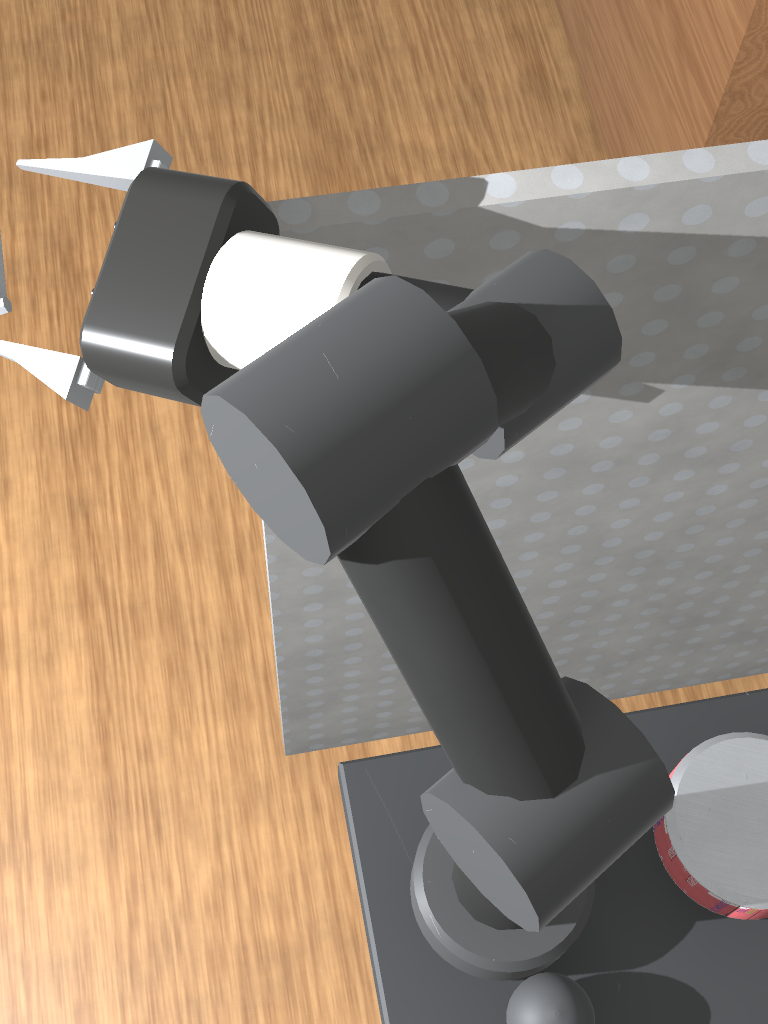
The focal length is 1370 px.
Prompt: Compute the norm of the vector from the spot at (298, 740) to the spot at (223, 297). (in mm) No need to be exact.
Response: 928

Prompt: How far into the scene is the spot at (290, 296), counting from the camera in mm? No need to be exact.
Response: 601

Prompt: Work out how far the spot at (290, 296) is from the spot at (468, 661). (in mm) No need to be exact.
Response: 219

Prompt: Estimate the real-world distance between the spot at (428, 613) and the spot at (753, 9). (in mm) No need to be exact.
Response: 1146

